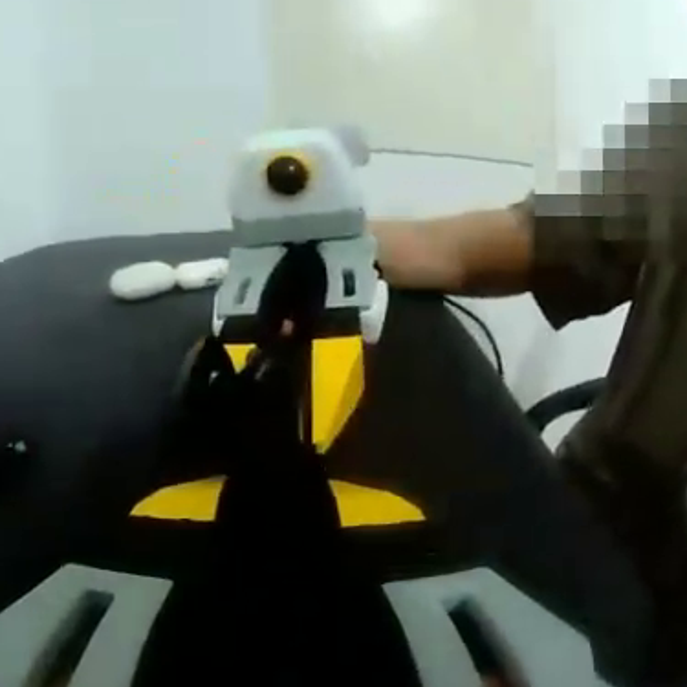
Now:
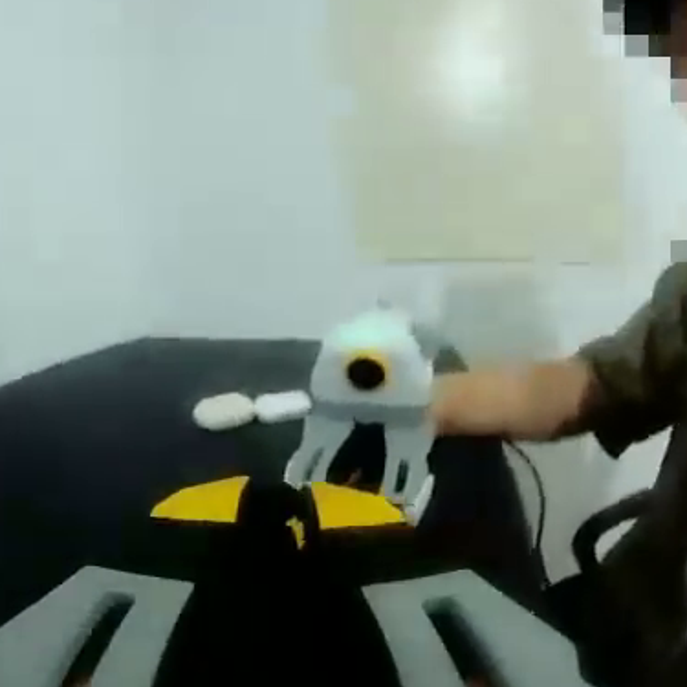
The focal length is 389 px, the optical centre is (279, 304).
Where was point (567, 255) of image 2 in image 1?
[490, 156]
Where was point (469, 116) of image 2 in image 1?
[397, 18]
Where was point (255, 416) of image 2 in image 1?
[177, 282]
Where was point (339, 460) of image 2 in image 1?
[272, 288]
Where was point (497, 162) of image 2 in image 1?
[422, 62]
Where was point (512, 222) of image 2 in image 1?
[434, 119]
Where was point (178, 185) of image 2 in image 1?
[90, 83]
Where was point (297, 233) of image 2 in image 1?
[212, 124]
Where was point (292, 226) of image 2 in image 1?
[207, 117]
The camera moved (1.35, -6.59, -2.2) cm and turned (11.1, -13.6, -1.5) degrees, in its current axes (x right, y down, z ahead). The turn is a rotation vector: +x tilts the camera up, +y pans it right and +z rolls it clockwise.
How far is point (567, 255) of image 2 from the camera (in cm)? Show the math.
Match in image 1: (490, 156)
Lens distortion: too large to triangulate
Depth by eye: about 59.3 cm
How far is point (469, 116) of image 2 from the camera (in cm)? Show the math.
Match in image 1: (397, 18)
Lens distortion: too large to triangulate
Depth by eye: about 61.3 cm
